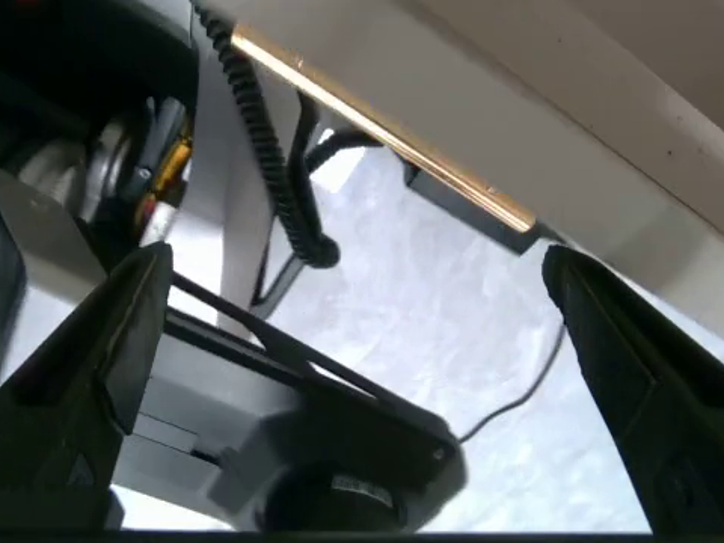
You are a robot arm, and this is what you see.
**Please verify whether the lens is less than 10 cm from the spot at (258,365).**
no

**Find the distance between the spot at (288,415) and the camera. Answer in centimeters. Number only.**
27.9

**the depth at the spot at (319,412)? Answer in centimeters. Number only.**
28.0

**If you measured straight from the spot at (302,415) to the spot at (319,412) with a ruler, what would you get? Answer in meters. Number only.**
0.010

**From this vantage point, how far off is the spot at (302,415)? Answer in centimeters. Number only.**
28.0

